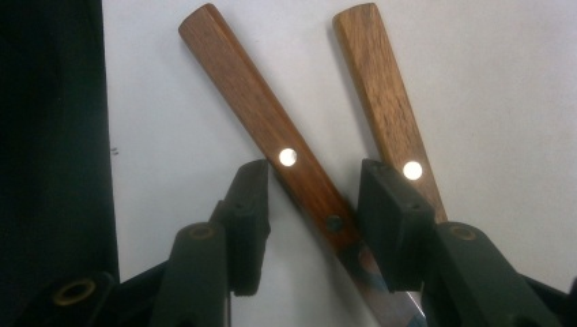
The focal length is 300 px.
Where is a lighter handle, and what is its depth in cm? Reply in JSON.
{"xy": [381, 89], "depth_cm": 10.1}
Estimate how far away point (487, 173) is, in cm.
11.0
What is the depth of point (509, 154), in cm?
11.0
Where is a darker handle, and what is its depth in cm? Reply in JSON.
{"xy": [272, 136], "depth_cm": 10.1}
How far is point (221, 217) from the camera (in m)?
0.070
